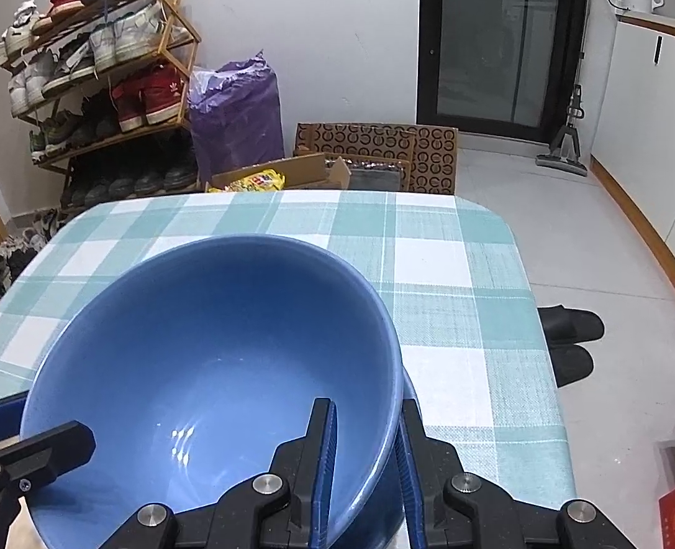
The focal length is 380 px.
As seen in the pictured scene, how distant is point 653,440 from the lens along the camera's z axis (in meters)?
0.585

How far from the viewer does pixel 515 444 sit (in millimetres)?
228

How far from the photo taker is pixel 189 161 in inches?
42.37

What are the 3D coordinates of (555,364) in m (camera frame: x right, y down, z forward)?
(0.496, 0.196, 0.750)

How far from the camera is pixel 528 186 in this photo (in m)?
1.460

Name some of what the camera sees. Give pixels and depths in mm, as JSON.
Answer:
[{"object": "large blue bowl", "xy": [213, 372], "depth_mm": 200}, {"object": "shoe rack", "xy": [108, 67], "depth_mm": 784}]

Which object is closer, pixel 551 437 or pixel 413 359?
pixel 551 437

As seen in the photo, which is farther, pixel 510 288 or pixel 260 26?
pixel 260 26

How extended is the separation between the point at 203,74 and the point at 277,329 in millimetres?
888

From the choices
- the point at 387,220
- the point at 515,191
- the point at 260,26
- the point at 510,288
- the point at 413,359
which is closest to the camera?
the point at 413,359

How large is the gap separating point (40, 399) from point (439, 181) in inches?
45.09

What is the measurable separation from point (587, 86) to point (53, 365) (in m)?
2.039

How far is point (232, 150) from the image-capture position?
915mm

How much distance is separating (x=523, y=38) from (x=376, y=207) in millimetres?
1555

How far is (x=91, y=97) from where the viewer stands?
3.234 ft

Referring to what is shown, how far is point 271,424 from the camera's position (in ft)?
0.594

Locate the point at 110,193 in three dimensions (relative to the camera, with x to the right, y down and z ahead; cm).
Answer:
(-74.6, -28.5, 107.6)

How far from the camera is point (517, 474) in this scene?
210 mm
